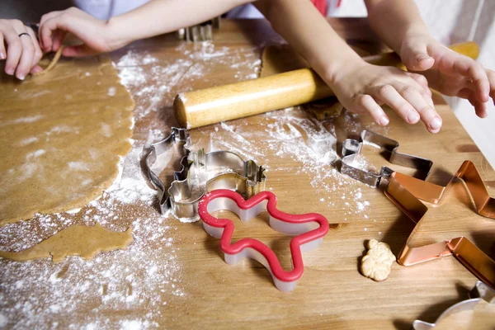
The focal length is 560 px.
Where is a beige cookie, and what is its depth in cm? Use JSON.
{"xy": [377, 261], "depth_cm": 47.5}
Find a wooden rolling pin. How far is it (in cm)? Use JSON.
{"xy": [270, 91], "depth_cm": 60.7}
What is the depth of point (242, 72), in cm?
69.1
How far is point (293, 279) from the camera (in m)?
0.45
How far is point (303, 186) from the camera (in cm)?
54.4
